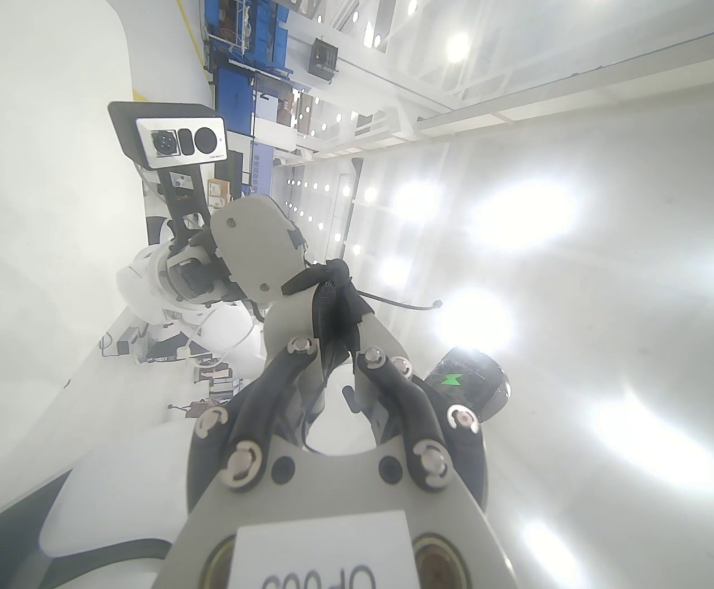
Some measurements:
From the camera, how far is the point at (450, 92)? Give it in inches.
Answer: About 184.7 inches
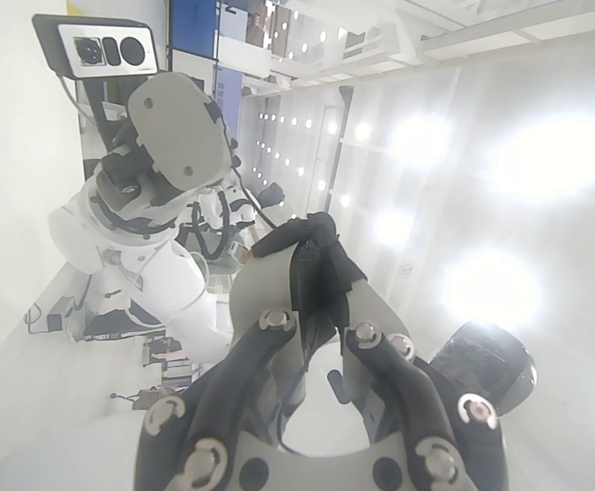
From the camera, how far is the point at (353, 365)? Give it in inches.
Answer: About 3.5 inches
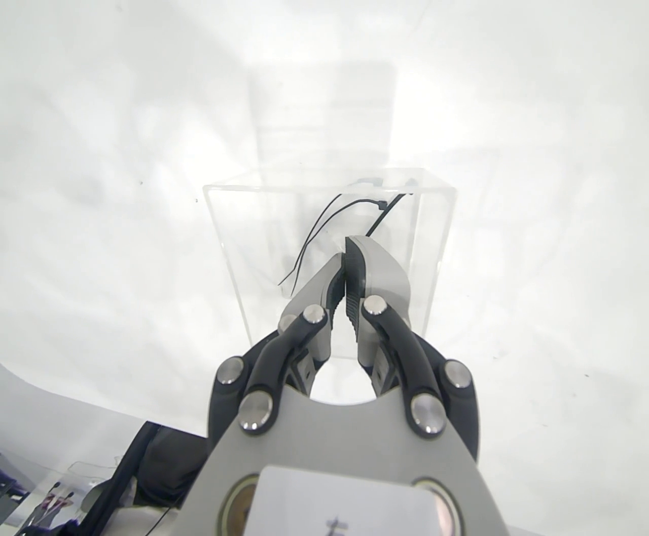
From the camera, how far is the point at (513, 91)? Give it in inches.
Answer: About 3.9 inches
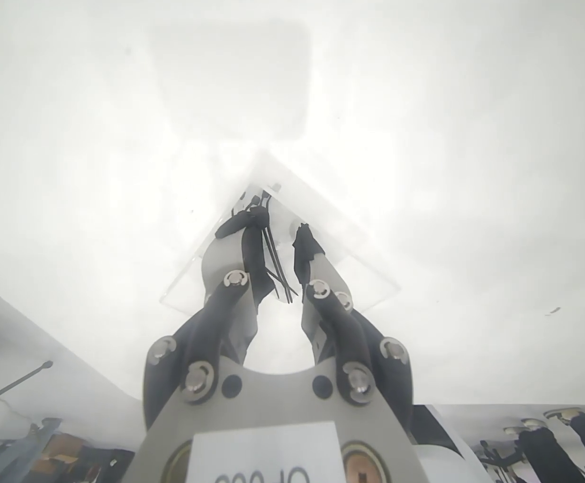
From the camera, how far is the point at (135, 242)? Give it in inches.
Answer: About 5.8 inches
